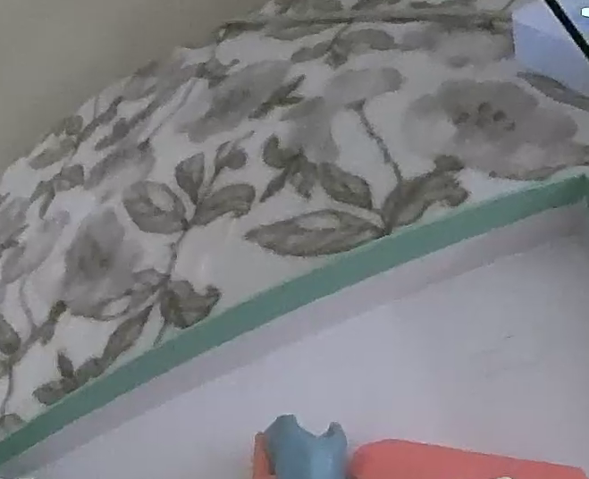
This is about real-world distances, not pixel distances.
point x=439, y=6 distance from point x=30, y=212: 296 millimeters
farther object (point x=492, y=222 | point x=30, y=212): point x=30, y=212
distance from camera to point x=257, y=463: 157 millimeters
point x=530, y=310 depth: 170 millimeters
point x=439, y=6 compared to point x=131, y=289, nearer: point x=131, y=289
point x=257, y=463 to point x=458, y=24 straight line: 256 millimeters
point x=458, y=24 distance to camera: 292 millimeters
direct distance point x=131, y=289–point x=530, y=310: 183 millimeters
